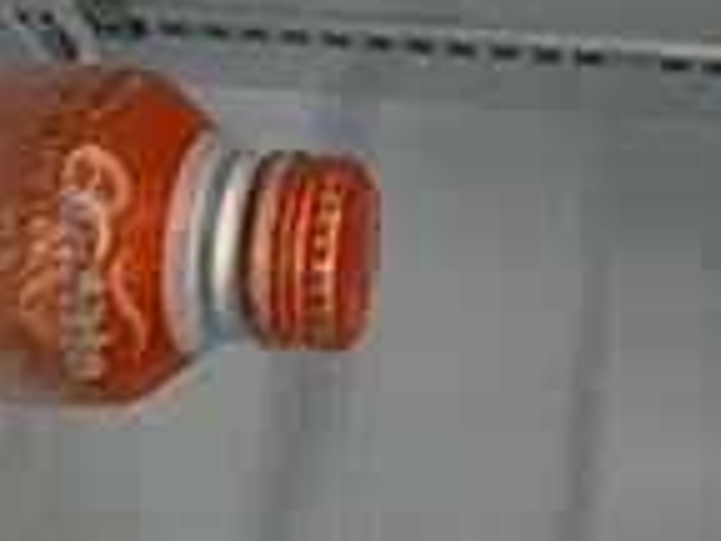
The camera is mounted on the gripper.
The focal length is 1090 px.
Operator: hey which is further back, the surface at <393, 7> or the surface at <177, 267>
[1] the surface at <393, 7> [2] the surface at <177, 267>
Robot: 1
Operator: Work out how far the surface at <463, 343> is from the camera's viewpoint.
[1] 77.8 cm [2] 36.6 cm
Robot: 2
Operator: What's the 3D distance the surface at <463, 528> to the surface at <393, 7>?
[1] 24.3 cm [2] 16.7 cm
Robot: 2
Operator: Distance of the surface at <227, 27> from the lens?
[1] 37.0 cm [2] 58.0 cm
Robot: 1
Operator: Has the surface at <458, 17> got more than 50 cm of space between it and the camera?
[1] No [2] Yes
Robot: 1
Operator: For this image, determine the depth of the surface at <463, 528>.
[1] 55.7 cm [2] 89.1 cm [3] 34.7 cm
Robot: 3
Operator: please estimate depth for the surface at <538, 262>
[1] 63.4 cm [2] 108.6 cm [3] 21.6 cm [4] 37.0 cm
Robot: 4
